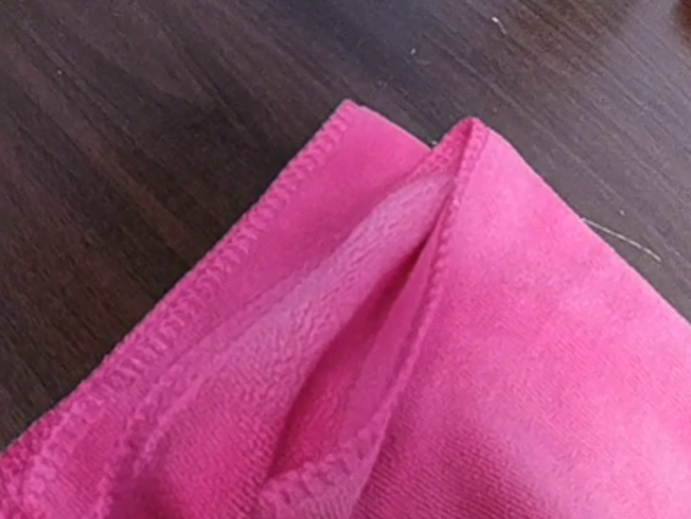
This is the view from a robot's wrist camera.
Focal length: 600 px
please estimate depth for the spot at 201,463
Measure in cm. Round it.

10 cm.

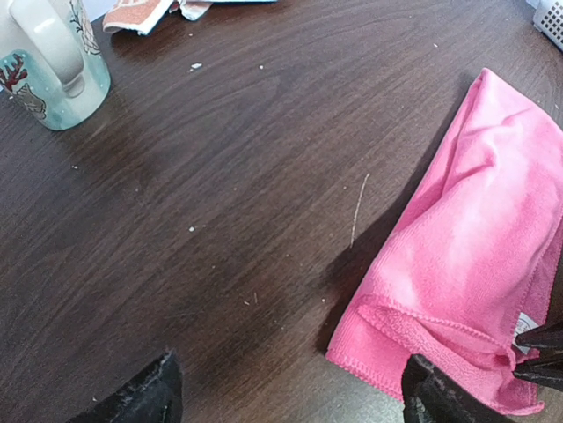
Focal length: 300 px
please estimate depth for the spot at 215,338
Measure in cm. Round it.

16 cm.

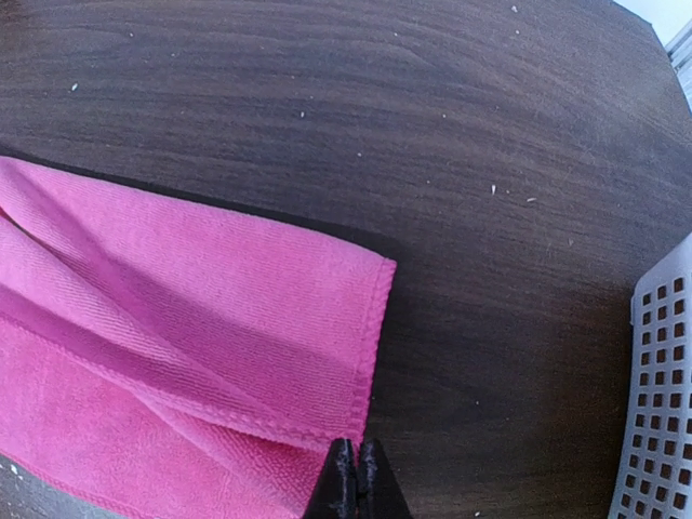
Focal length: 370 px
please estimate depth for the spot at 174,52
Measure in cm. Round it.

19 cm.

